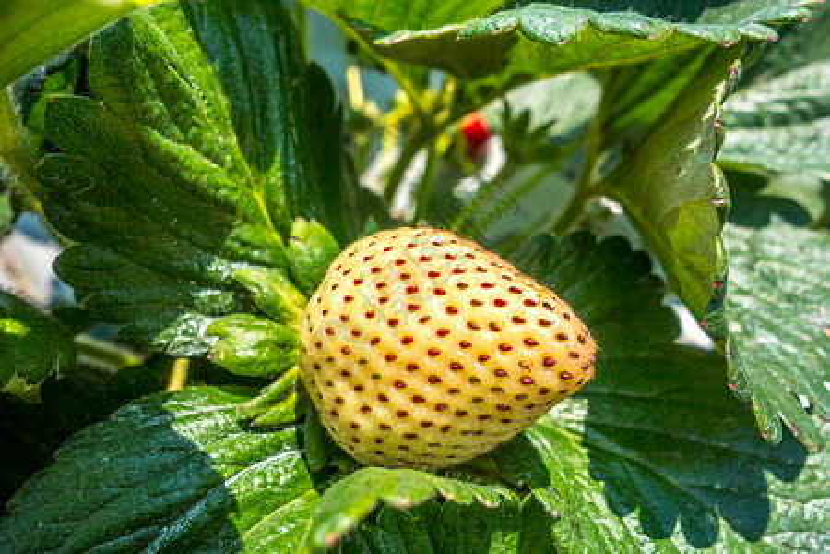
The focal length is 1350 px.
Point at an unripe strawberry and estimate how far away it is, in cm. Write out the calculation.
Position in the image: (434, 351)
Edge pixels: (305, 348), (592, 355)
Size in the image = sqrt((592 - 305)**2 + (355 - 348)**2) = 287 px
True size ~ 3.7 cm
Depth = focal length * true size / size in the image = 1350 * 3.7 / 287 = 17.4 cm
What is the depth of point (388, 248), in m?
0.183
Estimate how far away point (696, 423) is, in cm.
20.2
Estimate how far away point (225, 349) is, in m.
0.181
